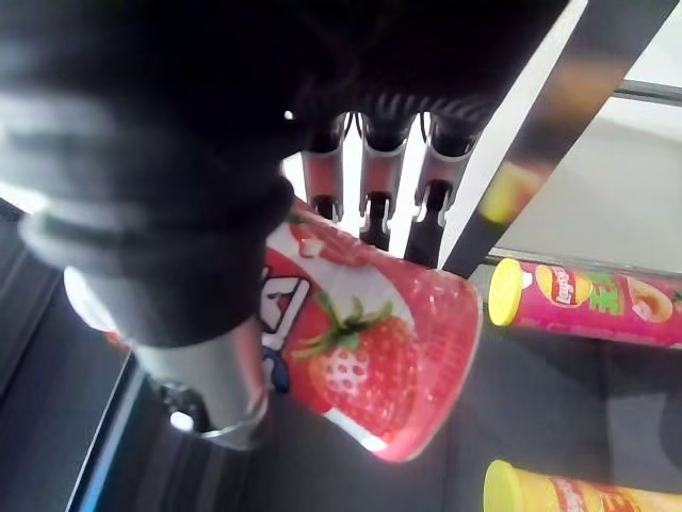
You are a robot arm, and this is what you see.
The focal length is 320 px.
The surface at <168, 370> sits 6 centimeters from the camera.
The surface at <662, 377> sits 34 centimeters from the camera.
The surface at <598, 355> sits 44 centimeters from the camera.
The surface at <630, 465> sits 36 centimeters from the camera.
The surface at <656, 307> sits 28 centimeters from the camera.
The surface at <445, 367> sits 9 centimeters from the camera.
